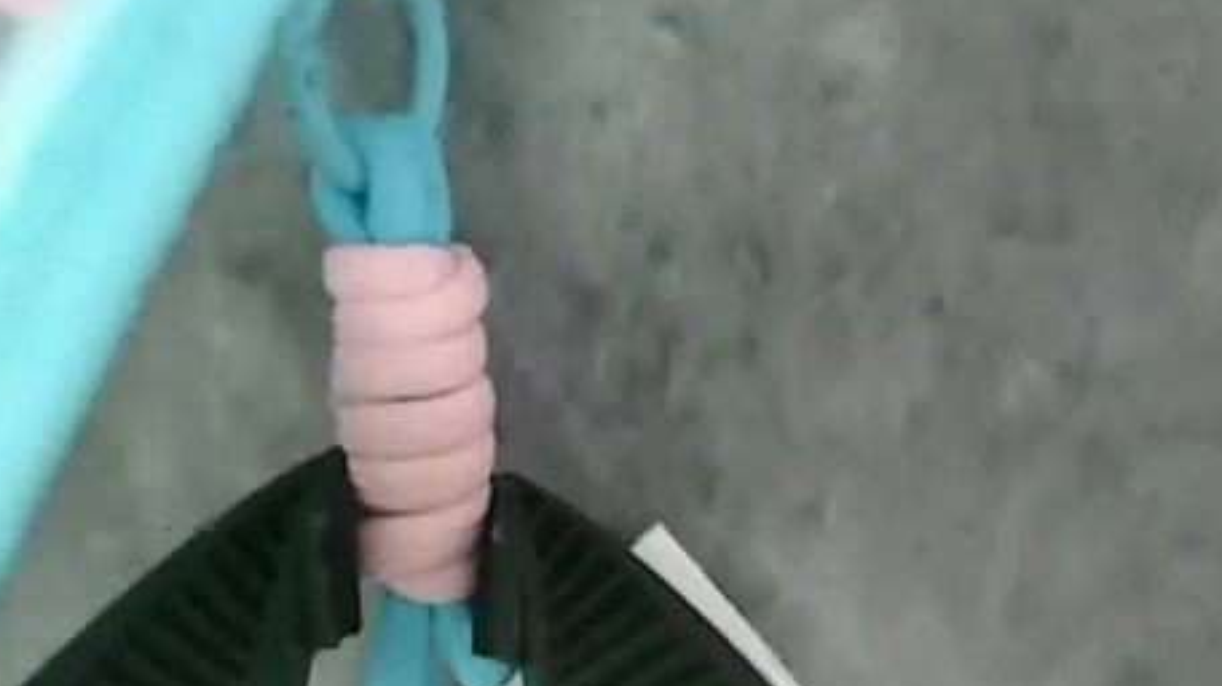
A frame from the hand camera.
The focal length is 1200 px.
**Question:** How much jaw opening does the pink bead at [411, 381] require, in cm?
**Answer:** 1.6 centimetres

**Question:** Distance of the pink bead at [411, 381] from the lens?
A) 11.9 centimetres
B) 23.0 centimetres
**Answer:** A

